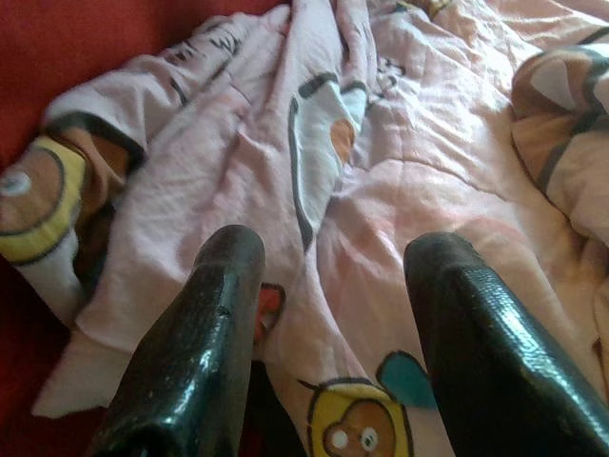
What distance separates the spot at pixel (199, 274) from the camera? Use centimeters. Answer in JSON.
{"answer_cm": 8}
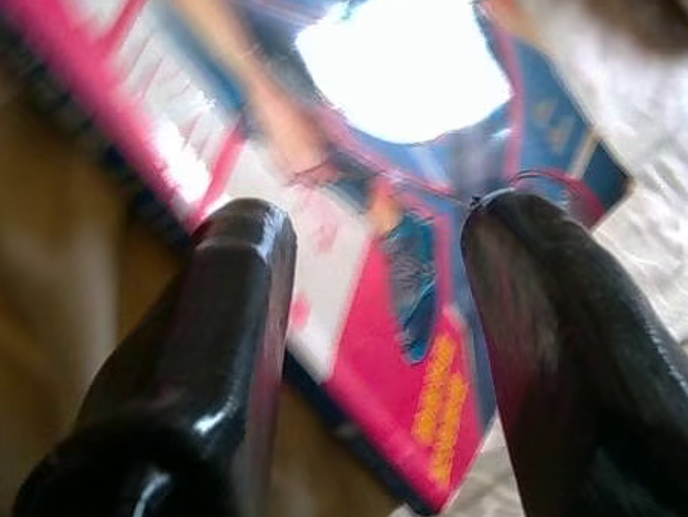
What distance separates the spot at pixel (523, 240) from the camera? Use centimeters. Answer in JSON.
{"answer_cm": 8}
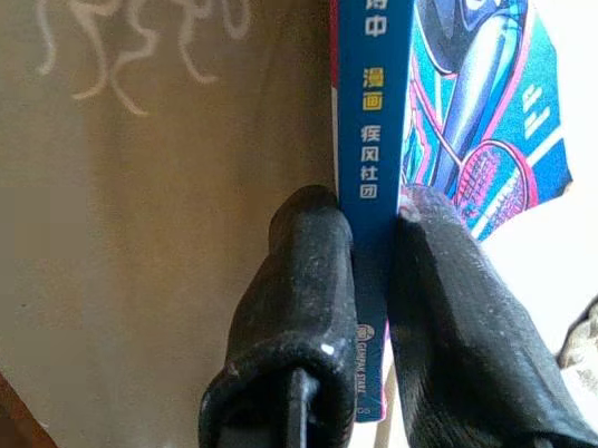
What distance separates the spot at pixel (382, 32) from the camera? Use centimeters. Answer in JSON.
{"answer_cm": 6}
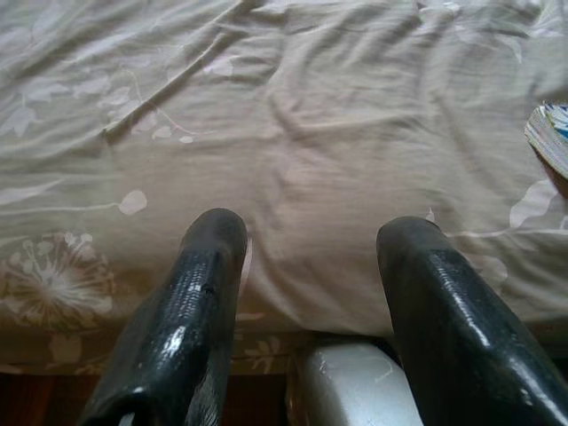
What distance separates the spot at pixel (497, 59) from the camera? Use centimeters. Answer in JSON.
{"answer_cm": 32}
